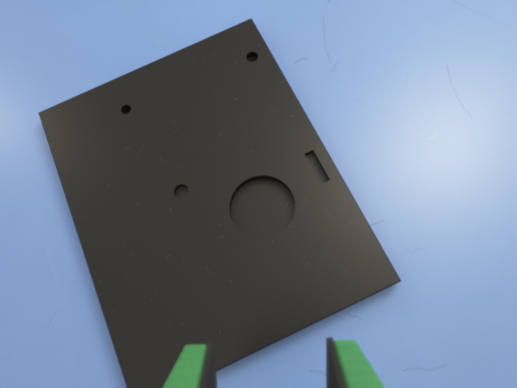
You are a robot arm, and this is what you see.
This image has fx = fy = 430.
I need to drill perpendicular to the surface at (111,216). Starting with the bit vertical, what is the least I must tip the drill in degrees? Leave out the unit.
0
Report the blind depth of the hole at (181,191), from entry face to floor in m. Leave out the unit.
0.003
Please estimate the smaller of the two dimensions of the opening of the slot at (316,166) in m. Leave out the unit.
0.005
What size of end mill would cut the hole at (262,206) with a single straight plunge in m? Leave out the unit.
0.030
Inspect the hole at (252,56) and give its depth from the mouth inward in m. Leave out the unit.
0.004
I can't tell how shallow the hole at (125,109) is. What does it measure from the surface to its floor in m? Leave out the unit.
0.004
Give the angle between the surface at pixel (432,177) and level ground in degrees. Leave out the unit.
0
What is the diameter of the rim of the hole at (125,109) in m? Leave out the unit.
0.005
